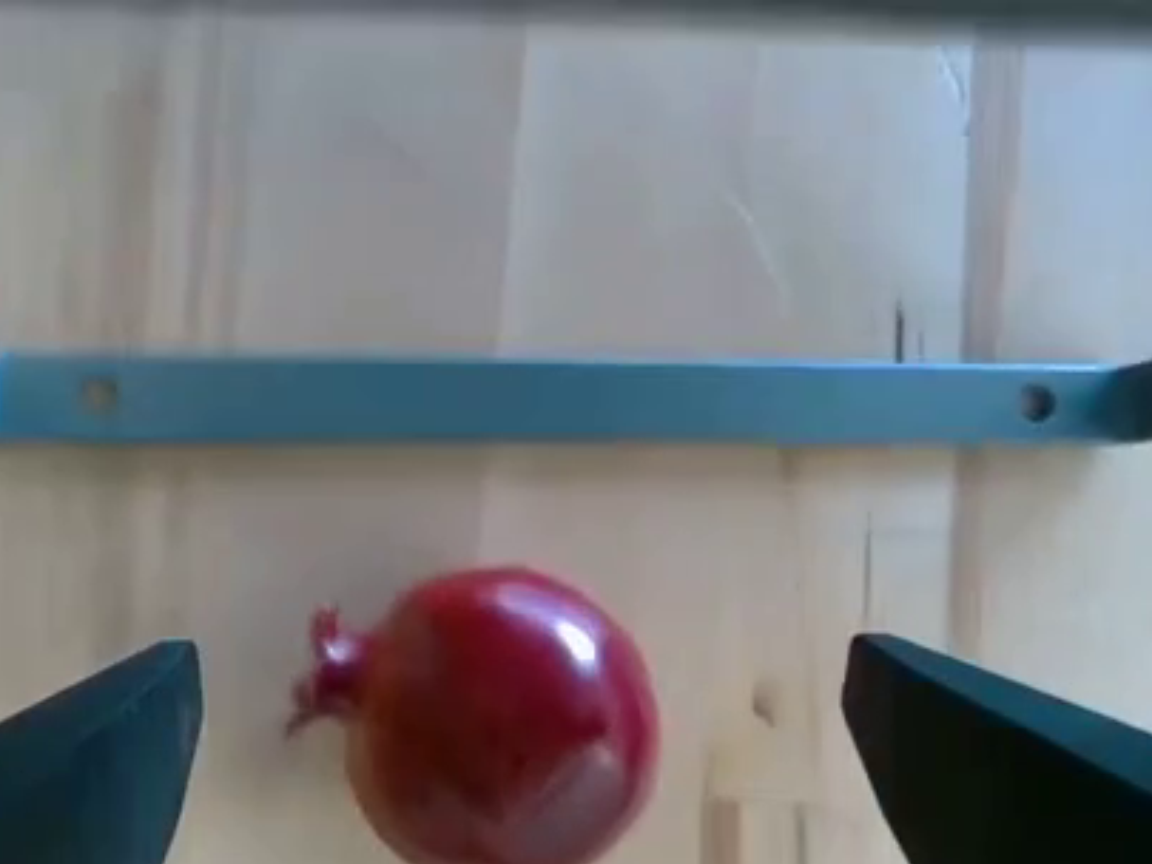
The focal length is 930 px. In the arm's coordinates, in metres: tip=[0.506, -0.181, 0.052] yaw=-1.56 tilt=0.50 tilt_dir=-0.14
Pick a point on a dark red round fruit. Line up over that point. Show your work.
Dark red round fruit: pixel (493, 723)
Going straight down, the gripper lands at: (525, 666)
Offset right in the image ≈ -0.004 m
Offset up in the image ≈ -0.007 m
Image right, in the arm's axes = (cos(yaw), sin(yaw)) = (cos(-1.56), sin(-1.56)) = (0.011, -1.000)
Image up, in the arm's axes = (-sin(yaw), cos(yaw)) = (1.000, 0.011)
Move = offset right * image right + offset up * image up = -0.004 * (0.011, -1.000) + (-0.007) * (1.000, 0.011) = (-0.007, 0.004) m
Goal = tip + move = (0.506, -0.181) + (-0.007, 0.004) = (0.499, -0.177) m
Length of the move = sqrt((-0.007)^2 + 0.004^2) = 0.008 m
Lined up before the move (within 0.02 m)? 0.008 < 0.02, so yes
